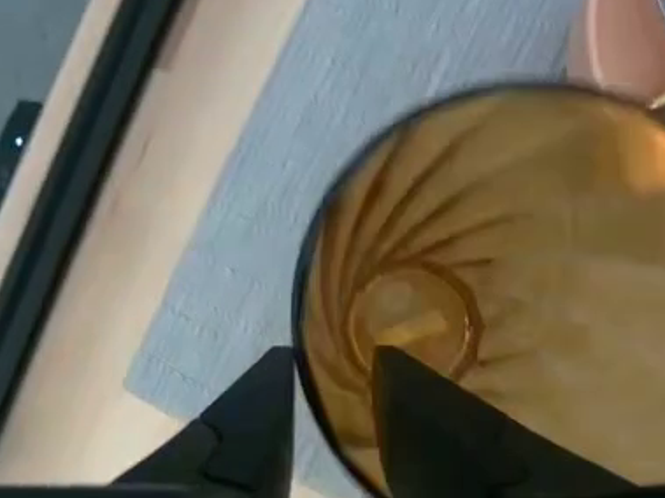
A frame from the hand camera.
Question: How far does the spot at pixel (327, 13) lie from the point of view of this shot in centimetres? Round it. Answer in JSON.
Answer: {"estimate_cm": 27}

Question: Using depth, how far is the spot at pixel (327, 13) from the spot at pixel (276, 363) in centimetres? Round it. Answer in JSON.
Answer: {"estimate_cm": 22}

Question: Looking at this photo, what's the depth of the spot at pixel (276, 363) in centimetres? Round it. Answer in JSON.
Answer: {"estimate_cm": 9}

